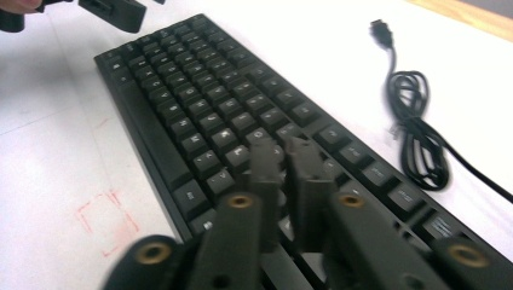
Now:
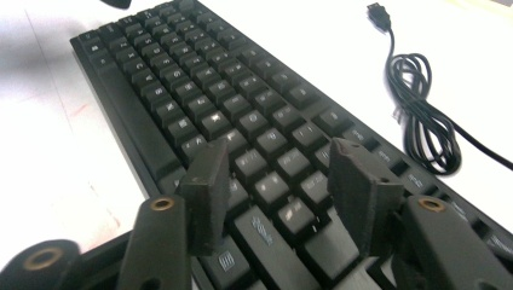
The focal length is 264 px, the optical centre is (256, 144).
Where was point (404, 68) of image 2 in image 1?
[403, 85]
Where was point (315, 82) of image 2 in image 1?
[318, 99]
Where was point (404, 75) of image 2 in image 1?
[403, 92]
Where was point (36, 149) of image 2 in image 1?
[65, 159]
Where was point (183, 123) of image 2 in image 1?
[195, 138]
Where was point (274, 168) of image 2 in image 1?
hidden
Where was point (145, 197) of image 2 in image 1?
[161, 205]
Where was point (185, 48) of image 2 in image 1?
[198, 67]
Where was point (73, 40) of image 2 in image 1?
[96, 58]
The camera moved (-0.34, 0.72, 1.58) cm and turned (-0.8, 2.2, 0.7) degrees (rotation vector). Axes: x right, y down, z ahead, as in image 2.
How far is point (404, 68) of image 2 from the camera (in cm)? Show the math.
In image 1: (403, 85)
Lens distortion: small
Corrected for the turn = (403, 85) rotated by (0.8, -2.2, -0.7) degrees = (390, 81)
Parallax in x = 390 - 404 = -14 px
Pixels from centre = 390 - 256 = 134 px
Depth = (focal length · move right - pixels from centre · move ahead) / parallax = (264 · (-0.34) - 134 · 1.58) / (-14) = (-89.76 - 211.72) / (-14) = -301.48 / (-14) = 21.5 cm
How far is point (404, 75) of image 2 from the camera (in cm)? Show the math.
In image 1: (403, 92)
Lens distortion: small
Corrected for the turn = (403, 92) rotated by (0.8, -2.2, -0.7) degrees = (390, 88)
Parallax in x = 390 - 404 = -14 px
Pixels from centre = 390 - 256 = 134 px
Depth = (focal length · move right - pixels from centre · move ahead) / parallax = (264 · (-0.34) - 134 · 1.58) / (-14) = (-89.76 - 211.72) / (-14) = -301.48 / (-14) = 21.5 cm
